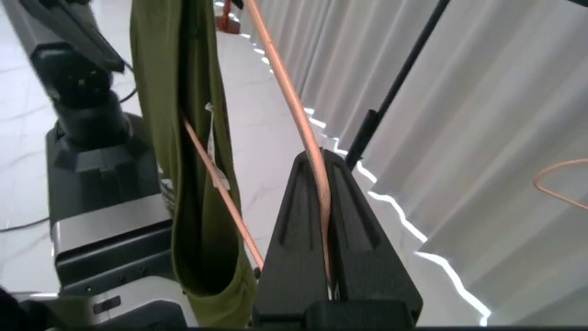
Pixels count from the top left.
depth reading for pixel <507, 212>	1.20 metres
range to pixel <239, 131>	1.83 metres
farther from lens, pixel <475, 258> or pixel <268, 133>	pixel <268, 133>
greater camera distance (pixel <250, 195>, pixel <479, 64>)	pixel <250, 195>
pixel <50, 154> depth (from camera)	0.46 metres
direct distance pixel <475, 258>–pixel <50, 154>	1.57 metres
